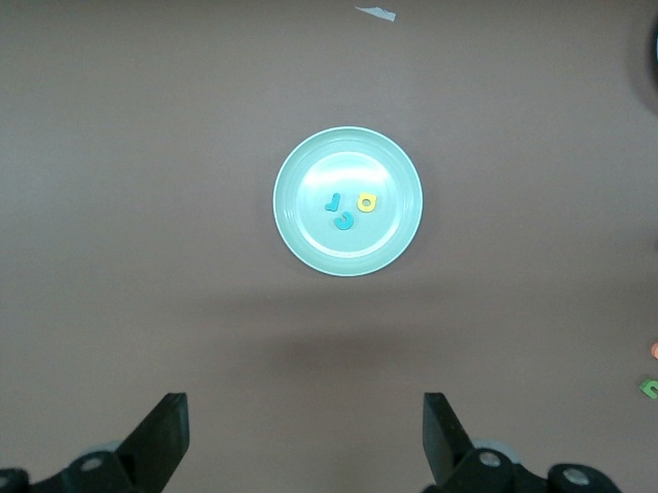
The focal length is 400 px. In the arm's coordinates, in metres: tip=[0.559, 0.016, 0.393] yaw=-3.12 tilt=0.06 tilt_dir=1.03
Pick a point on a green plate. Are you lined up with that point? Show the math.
Green plate: at (307, 232)
Spot straight below the gripper: (333, 258)
Gap right in the picture ≈ -0.034 m
Gap up in the picture ≈ 0.036 m
Picture right, in the arm's axes = (cos(yaw), sin(yaw)) = (cos(-3.12), sin(-3.12)) = (-1.000, -0.022)
Picture up, in the arm's axes = (-sin(yaw), cos(yaw)) = (0.022, -1.000)
Move = gap right * picture right + gap up * picture up = -0.034 * (-1.000, -0.022) + 0.036 * (0.022, -1.000) = (0.035, -0.035) m
Target = tip + move = (0.559, 0.016) + (0.035, -0.035) = (0.594, -0.019) m
Length of the move = sqrt(0.035^2 + (-0.035)^2) = 0.049 m
Lined up (within 0.02 m)? 0.049 >= 0.02, so no
